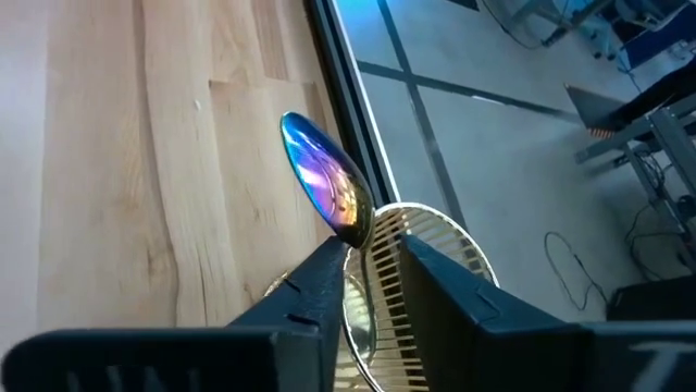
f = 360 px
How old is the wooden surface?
The age of the wooden surface cannot be determined from the photo.

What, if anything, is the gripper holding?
An iridescent, rainbow-coloured spoon

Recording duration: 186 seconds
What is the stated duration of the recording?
186 seconds

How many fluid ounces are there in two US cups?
16 US fluid ounces

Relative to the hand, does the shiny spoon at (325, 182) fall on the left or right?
left

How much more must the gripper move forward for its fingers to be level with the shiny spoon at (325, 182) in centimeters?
0.6 centimetres

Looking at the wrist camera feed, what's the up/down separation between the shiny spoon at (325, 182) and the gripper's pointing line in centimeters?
2.1 centimetres up

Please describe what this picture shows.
A black gripper holds an iridescent spoon above a gold-coloured wire basket beside a wooden surface, with a grey floor and some equipment in the background.

